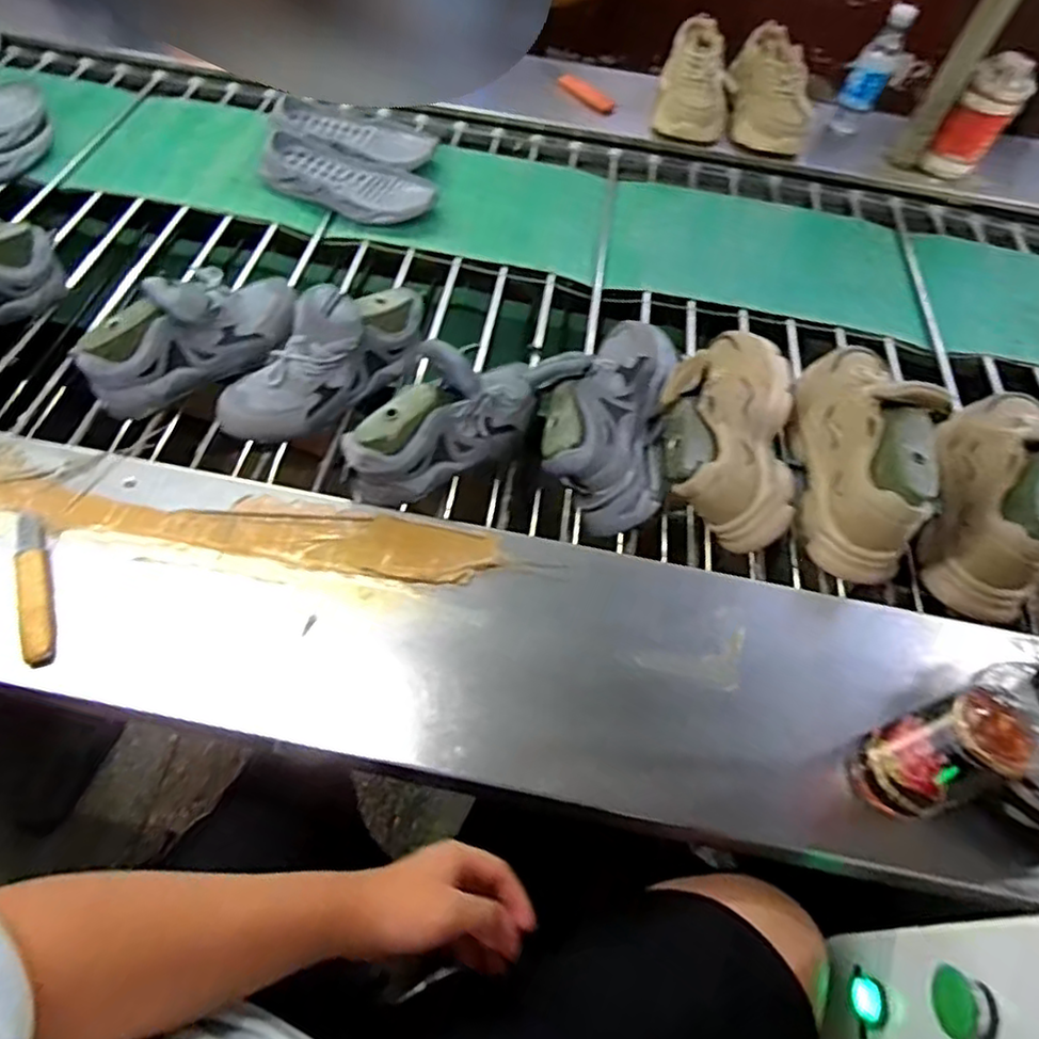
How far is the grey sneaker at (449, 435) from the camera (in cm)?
73.9
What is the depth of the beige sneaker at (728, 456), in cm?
81.6
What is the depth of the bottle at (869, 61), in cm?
120.9
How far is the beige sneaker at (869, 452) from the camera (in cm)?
79.5
